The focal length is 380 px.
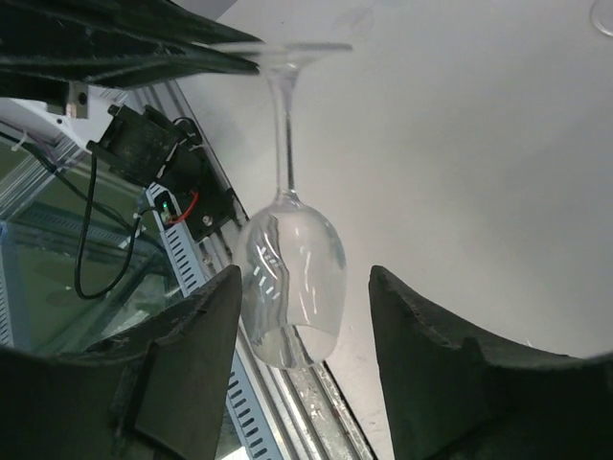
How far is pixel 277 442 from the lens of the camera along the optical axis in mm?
398

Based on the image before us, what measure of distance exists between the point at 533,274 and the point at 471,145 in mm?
149

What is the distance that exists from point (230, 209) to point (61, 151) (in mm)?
441

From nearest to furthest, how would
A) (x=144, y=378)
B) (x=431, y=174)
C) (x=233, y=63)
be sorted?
(x=144, y=378) < (x=233, y=63) < (x=431, y=174)

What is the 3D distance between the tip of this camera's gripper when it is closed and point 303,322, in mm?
66

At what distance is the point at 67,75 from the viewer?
0.496 ft

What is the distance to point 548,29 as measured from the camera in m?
0.41

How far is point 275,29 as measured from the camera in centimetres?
57.1

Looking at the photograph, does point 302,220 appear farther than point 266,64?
Yes

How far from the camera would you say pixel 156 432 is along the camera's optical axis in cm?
6.8

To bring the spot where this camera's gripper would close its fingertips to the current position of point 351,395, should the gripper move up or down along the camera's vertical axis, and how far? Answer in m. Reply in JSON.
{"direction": "down", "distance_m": 0.153}

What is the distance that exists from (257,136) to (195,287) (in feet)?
0.73

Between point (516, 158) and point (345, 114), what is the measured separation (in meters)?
0.21

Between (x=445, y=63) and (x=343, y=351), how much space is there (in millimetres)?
354

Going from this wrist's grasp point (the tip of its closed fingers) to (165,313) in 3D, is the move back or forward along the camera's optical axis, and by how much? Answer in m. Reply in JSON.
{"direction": "back", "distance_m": 0.054}

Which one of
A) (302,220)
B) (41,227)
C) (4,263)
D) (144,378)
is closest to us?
(144,378)

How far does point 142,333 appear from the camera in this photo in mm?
83

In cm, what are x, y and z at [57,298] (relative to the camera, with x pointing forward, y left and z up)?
(84.5, 57.4, -15.7)

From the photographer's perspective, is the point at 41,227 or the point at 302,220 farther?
the point at 41,227

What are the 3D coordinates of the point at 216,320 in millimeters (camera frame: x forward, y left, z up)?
(108, 27, -26)

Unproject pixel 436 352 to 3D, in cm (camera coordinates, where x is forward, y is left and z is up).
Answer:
(7.2, -2.5, -2.4)

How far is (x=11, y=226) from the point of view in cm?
77.3

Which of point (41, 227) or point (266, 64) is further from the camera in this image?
point (41, 227)

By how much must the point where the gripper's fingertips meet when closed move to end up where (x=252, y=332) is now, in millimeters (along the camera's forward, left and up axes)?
(64, 31, -42)

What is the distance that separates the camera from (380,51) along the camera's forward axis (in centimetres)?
48.4

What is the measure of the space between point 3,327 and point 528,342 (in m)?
0.78

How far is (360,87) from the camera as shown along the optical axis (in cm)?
48.1
